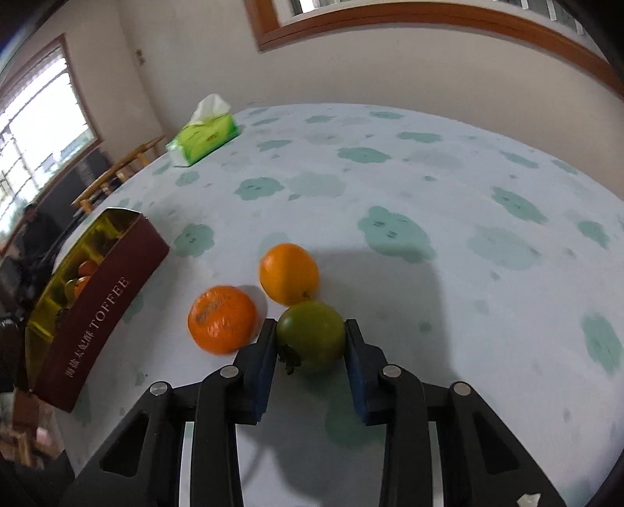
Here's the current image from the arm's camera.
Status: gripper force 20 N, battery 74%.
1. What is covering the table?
The table is covered with a pale cloth that has a green cloud-like pattern.
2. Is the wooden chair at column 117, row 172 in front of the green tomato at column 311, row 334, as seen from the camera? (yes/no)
no
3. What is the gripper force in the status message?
20 N
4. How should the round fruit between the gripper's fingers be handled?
Hold it with a light, even squeeze so that it doesn't bruise or slip.
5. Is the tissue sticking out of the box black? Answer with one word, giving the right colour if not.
White
